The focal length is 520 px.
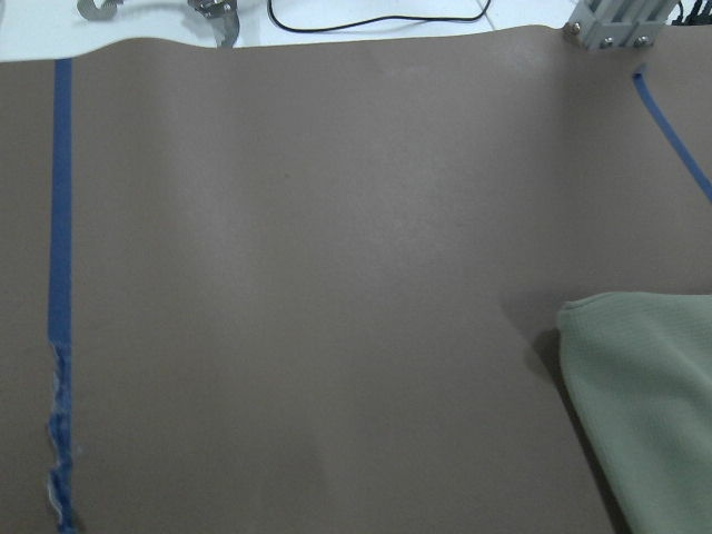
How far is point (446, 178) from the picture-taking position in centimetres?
32.1

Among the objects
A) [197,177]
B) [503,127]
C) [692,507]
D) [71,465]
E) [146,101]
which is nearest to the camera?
[71,465]

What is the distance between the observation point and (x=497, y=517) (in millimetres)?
228

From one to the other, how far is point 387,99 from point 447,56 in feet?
0.227

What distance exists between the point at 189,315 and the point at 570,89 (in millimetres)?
310

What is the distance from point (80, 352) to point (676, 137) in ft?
1.320

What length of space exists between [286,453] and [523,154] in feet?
0.781

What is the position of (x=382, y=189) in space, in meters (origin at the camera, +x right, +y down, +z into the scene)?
(0.015, -0.048, 0.311)

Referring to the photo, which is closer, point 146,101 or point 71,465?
point 71,465

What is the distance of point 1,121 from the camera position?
11.76 inches

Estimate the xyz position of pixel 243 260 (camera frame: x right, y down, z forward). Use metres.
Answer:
(-0.060, -0.005, 0.275)

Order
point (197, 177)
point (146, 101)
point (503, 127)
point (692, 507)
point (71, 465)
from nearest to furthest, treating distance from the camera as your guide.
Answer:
point (71, 465), point (692, 507), point (197, 177), point (146, 101), point (503, 127)

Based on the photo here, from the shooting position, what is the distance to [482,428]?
0.810 feet

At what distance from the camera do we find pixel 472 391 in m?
0.255

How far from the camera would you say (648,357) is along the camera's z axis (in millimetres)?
275

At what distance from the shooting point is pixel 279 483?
0.224 metres

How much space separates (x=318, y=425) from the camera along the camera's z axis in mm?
238

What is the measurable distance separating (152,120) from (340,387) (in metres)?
0.198

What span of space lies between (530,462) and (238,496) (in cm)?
13.3

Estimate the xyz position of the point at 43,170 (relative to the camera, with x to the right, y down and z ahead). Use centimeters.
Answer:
(-17.3, -5.5, 28.6)

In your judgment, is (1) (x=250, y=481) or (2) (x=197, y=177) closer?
(1) (x=250, y=481)

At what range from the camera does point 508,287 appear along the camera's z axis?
0.288m
